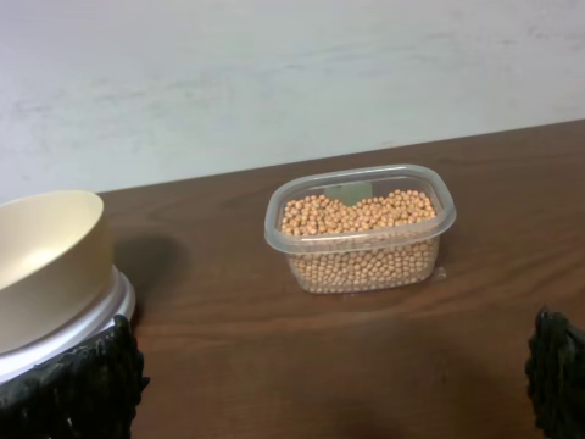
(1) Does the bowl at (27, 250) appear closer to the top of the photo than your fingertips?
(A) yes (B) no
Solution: A
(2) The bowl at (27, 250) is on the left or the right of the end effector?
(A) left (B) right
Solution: A
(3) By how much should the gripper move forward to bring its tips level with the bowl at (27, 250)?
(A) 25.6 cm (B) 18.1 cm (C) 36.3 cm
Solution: A
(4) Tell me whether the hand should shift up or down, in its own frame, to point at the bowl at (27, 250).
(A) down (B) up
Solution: A
